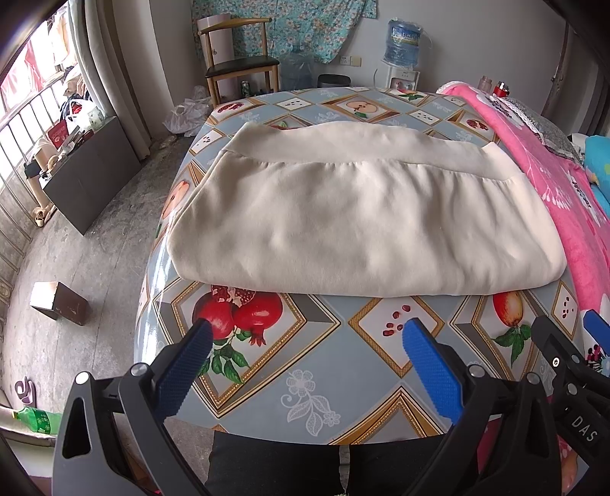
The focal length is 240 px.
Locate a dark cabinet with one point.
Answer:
(88, 176)

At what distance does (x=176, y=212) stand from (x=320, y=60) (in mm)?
1758

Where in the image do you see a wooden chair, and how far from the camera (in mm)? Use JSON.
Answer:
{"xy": [236, 73], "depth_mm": 895}

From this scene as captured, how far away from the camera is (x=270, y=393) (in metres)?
0.158

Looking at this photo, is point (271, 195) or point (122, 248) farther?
point (122, 248)

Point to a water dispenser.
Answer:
(404, 53)

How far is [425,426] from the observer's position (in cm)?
13.8

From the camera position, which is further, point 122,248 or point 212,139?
point 122,248

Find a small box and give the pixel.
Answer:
[57, 301]

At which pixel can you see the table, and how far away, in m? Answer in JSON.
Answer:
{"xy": [313, 359], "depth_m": 0.171}

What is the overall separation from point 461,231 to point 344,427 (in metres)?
0.220

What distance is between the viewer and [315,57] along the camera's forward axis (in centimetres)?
125.6

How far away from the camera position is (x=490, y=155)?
0.274 metres

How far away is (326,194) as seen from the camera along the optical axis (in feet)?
0.750

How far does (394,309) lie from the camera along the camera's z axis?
0.626ft

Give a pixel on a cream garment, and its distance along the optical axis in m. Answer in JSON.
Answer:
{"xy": [358, 214], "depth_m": 0.217}

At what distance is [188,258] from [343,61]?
6.296 ft

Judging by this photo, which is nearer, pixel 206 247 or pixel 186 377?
pixel 186 377

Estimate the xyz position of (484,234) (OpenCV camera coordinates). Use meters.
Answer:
(0.202, -0.025, 0.207)

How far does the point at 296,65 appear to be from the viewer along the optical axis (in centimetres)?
122.2

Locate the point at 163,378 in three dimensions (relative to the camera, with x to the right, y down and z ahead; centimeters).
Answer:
(-4.7, 4.1, 6.0)

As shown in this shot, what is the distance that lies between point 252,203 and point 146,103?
1.613 metres

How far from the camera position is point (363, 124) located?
0.918 feet
